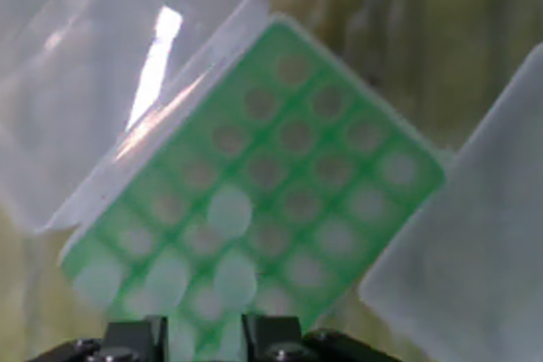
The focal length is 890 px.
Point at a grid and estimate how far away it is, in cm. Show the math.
Location: (258, 214)
Endpoints: (169, 140), (340, 294)
Apparent size = sqrt((340 - 169)^2 + (294 - 140)^2) = 230 px
True size ≈ 8.3 cm
Depth = focal length * true size / apparent size = 890 * 8.3 / 230 = 32.1 cm
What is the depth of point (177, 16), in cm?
45.1
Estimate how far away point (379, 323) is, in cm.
46.5
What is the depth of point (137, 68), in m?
0.455
